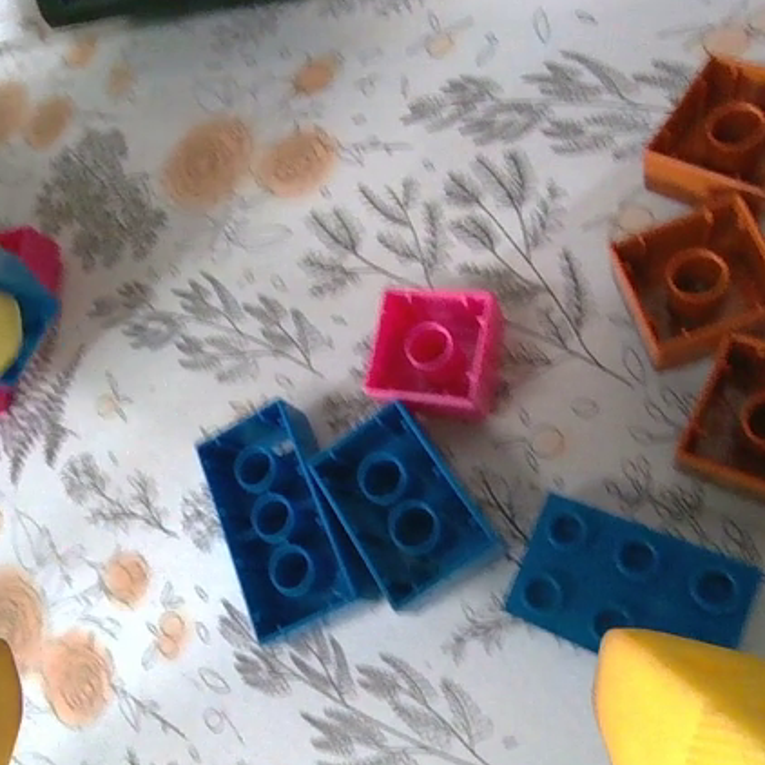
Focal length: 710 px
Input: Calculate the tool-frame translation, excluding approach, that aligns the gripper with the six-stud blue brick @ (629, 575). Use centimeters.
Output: right by 7.3 cm / down by 3.0 cm
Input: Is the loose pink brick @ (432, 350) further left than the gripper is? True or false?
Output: false
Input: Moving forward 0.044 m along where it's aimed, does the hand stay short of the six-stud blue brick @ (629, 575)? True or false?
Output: true
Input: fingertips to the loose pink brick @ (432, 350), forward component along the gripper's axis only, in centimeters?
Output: 11.8 cm
